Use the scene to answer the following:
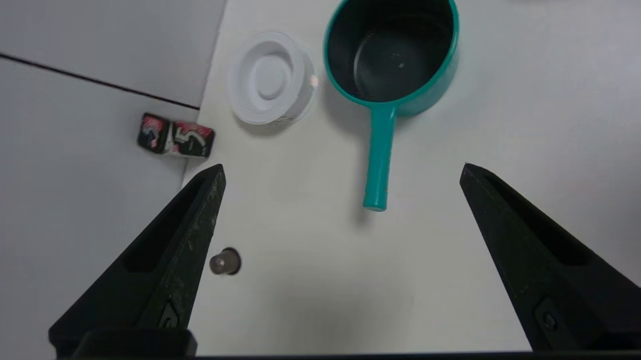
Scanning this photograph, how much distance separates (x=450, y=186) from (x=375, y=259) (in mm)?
106

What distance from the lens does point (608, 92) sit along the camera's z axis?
0.809ft

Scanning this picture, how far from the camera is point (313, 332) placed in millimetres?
368

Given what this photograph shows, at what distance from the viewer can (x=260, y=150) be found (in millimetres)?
406

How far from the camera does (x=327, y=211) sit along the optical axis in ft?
1.18

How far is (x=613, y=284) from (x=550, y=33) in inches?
10.76

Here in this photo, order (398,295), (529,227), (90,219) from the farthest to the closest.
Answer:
(90,219), (398,295), (529,227)

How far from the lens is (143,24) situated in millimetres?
347

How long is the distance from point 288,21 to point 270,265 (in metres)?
0.29

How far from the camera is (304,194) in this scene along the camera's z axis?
0.38 m

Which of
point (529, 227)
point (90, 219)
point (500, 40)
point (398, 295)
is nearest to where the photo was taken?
point (529, 227)

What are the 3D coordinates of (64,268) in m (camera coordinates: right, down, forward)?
(-0.285, 0.097, 0.356)

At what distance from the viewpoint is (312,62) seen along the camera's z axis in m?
0.37

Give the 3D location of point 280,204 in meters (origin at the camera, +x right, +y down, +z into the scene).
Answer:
(-0.048, 0.027, 0.391)

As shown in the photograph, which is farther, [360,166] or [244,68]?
[244,68]

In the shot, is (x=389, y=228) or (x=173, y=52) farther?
(x=173, y=52)

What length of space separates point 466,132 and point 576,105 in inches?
3.25

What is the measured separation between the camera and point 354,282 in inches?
13.57

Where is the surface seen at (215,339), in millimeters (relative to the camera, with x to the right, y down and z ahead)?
(-144, 216, 440)

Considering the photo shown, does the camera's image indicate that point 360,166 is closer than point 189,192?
No

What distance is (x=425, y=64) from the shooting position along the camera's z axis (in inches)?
12.11

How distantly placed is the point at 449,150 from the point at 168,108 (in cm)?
33.6

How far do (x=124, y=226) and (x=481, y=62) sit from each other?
1.441 feet
